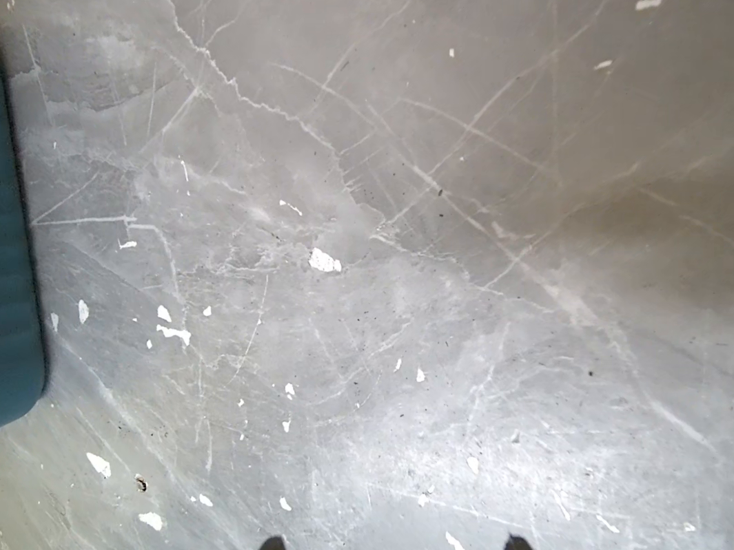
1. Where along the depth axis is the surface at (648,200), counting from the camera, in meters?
0.138 m
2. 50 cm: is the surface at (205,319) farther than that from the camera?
No
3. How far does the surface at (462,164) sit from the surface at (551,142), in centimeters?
2.9 cm
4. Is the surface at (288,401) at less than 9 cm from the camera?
No
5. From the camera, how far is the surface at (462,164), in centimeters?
16.2 cm
